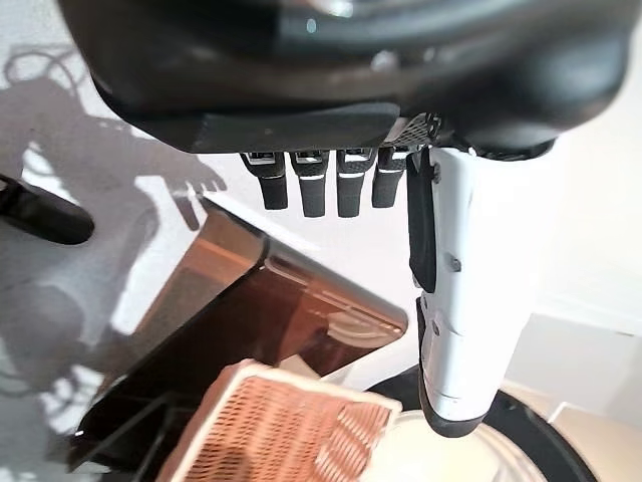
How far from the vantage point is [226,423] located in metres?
0.326

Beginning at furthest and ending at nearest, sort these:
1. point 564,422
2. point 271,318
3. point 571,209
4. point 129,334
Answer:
point 571,209
point 564,422
point 129,334
point 271,318

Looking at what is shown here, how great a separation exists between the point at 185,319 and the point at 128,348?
0.321 ft

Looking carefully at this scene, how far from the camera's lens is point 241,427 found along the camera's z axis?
1.112 feet

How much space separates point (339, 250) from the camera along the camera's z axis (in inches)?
32.33

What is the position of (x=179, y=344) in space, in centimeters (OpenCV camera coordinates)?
(-18.1, 13.2, 38.8)

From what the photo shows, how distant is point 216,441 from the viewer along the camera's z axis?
325 millimetres

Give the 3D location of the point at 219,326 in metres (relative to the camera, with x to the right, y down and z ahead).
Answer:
(-0.127, 0.105, 0.370)

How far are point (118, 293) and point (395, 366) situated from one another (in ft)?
2.586

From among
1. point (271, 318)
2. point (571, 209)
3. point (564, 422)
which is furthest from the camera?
point (571, 209)

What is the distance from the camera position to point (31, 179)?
1.525ft

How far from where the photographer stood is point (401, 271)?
973 millimetres

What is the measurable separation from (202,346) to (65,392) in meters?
0.321

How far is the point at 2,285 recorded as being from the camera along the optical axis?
459mm

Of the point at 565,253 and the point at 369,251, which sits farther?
the point at 565,253

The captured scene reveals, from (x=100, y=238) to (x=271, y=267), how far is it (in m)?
0.378

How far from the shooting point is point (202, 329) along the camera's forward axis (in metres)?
0.370

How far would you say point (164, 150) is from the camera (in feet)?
1.846

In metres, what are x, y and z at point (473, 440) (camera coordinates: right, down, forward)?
(0.182, 0.261, 0.411)

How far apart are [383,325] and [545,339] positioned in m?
1.192

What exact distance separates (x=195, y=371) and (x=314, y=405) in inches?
6.68

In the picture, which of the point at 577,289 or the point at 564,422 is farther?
the point at 577,289

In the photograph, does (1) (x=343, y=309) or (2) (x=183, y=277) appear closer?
(1) (x=343, y=309)
